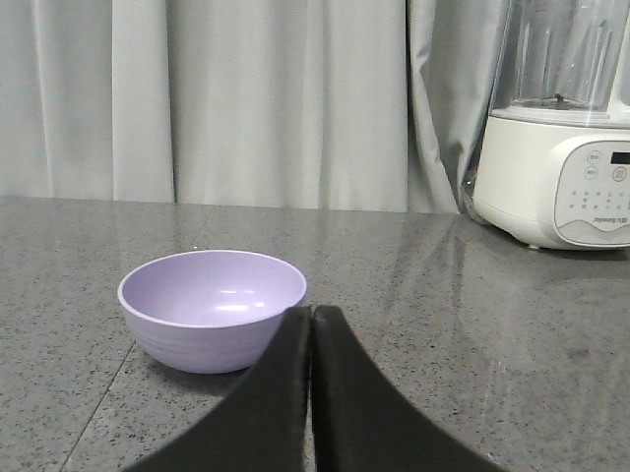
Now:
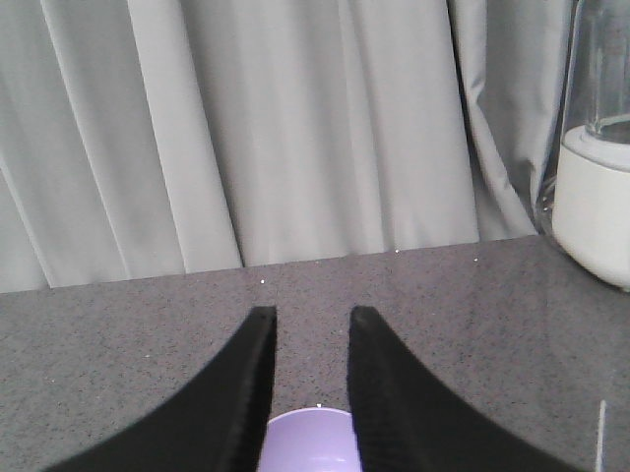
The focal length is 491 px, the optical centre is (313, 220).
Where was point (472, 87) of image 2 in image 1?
[418, 56]
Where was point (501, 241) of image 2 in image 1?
[427, 214]
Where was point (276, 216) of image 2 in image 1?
[217, 157]
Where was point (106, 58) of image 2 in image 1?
out of view
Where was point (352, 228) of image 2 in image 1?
[291, 181]
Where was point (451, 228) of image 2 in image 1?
[383, 195]
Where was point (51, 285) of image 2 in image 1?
out of view
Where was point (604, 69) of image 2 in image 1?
[531, 59]
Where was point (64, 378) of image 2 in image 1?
out of view
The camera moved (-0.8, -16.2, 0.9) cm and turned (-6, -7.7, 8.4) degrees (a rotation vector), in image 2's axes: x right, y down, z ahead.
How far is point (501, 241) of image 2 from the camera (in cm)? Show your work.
Same point in image 1: (427, 214)
Lens distortion: small
Corrected for the turn = (427, 214) rotated by (6, 7.7, -8.4) degrees = (494, 139)
Parallax in y = 139 - 241 = -102 px
Pixels from centre = 139 - 220 = -81 px
Depth = (focal length * move down - pixels from centre * move ahead) / parallax = (491 * (-16.2) - (-81) * 0.9) / (-102) = (-7954.2 - (-72.9)) / (-102) = -7881.3 / (-102) = 77.3 cm
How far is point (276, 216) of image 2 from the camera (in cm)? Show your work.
Same point in image 1: (217, 157)
Lens distortion: small
Corrected for the turn = (217, 157) rotated by (6, 7.7, -8.4) degrees = (271, 116)
Parallax in y = 116 - 216 = -100 px
Pixels from centre = 116 - 220 = -104 px
Depth = (focal length * move down - pixels from centre * move ahead) / parallax = (491 * (-16.2) - (-104) * 0.9) / (-100) = (-7954.2 - (-93.6)) / (-100) = -7860.6 / (-100) = 78.6 cm
